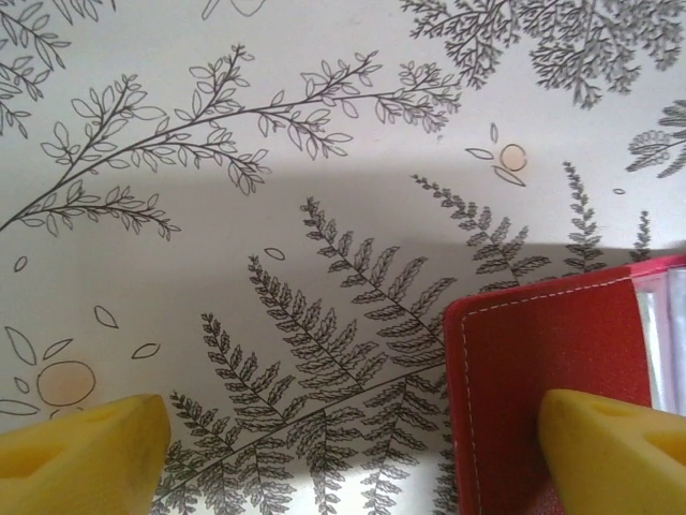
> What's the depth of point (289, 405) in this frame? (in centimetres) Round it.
11 cm or so.
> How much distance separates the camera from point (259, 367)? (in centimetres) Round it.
Maybe 11 cm.
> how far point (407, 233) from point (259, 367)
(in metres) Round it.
The distance is about 0.05 m.
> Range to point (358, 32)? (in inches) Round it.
4 in.
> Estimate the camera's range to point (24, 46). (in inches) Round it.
The depth is 4 in.
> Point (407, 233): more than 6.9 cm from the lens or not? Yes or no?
yes
